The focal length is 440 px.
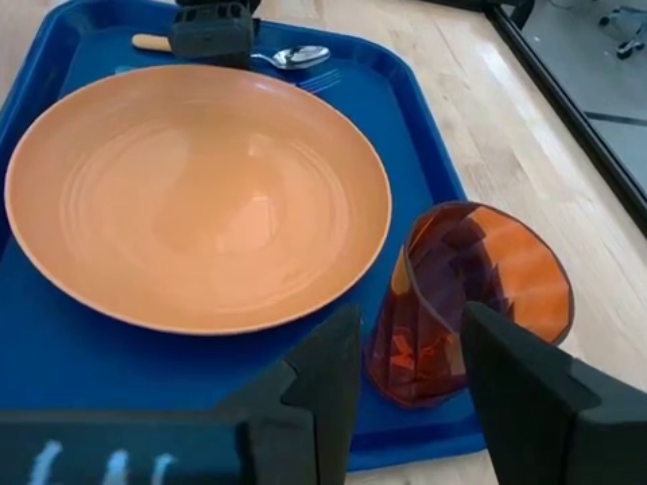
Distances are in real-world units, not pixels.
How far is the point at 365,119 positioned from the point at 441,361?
30.8 cm

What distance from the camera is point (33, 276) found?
0.280 metres

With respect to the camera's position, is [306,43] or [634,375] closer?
[634,375]

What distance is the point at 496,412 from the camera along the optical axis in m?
0.079

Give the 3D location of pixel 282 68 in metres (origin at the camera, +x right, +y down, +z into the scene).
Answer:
(-0.041, -0.180, 0.453)

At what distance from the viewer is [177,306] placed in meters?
0.264

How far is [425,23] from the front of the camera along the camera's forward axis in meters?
0.607

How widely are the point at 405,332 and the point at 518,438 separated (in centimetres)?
12.8

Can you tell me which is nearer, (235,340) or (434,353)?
(434,353)

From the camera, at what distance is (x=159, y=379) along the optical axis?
256mm

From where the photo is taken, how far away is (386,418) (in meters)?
0.262

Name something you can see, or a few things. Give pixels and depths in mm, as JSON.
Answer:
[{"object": "cup", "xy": [422, 317], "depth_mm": 181}]

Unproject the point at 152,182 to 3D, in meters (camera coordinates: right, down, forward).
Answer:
(-0.123, -0.044, 0.329)

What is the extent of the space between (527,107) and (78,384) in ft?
1.788

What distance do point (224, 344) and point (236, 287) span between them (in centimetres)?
3.6

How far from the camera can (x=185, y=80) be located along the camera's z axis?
379 mm

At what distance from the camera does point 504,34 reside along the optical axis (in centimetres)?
64.0

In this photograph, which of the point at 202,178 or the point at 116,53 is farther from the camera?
the point at 116,53
